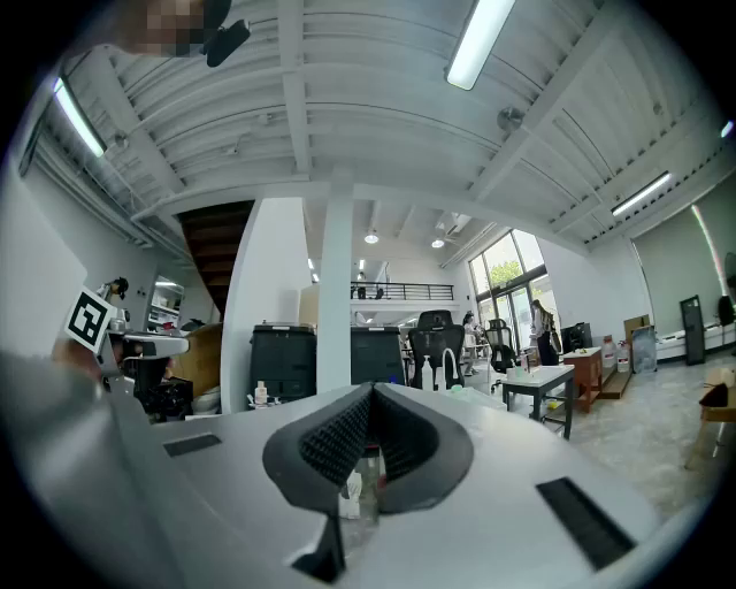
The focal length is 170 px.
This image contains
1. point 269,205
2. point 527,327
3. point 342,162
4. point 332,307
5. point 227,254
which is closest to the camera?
point 332,307

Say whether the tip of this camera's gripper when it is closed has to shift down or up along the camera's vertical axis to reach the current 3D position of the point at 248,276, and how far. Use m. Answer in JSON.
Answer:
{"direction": "up", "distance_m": 0.243}

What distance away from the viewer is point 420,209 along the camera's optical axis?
6.315 m

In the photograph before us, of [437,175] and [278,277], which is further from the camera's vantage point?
[278,277]

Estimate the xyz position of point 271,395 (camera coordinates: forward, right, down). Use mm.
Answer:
(1145, -793, 779)

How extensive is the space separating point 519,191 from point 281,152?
2865 mm

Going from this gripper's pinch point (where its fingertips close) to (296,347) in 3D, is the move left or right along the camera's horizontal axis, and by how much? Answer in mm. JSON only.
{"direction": "left", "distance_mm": 604}

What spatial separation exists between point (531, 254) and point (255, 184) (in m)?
6.883

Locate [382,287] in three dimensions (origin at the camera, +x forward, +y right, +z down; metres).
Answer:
(7.540, 0.417, -0.400)

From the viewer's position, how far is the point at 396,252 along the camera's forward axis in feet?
25.837

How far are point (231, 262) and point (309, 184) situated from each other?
1893mm

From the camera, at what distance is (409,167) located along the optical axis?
1586 mm

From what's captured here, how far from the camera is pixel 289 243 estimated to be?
261.5 cm

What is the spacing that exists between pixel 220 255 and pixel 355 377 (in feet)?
8.774

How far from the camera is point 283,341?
127.8 centimetres

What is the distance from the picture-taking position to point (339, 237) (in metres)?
1.286

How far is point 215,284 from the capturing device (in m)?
2.362

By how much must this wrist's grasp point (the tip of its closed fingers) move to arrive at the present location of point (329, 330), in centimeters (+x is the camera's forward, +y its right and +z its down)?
(97.8, -27.1, 16.9)

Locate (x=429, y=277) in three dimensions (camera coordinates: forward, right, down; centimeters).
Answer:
(775.7, 261.2, -84.8)

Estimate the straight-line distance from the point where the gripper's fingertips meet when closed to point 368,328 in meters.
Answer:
1.300

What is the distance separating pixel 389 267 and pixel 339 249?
654.5cm

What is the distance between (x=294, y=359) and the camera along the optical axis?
1.263 m

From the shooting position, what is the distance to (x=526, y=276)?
14.771 ft

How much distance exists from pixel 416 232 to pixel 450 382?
7.362 m

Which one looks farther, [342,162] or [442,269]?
[442,269]

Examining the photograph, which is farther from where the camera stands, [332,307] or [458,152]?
[458,152]

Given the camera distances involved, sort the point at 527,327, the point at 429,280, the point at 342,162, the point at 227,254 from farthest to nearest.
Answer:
the point at 429,280 > the point at 527,327 > the point at 227,254 > the point at 342,162
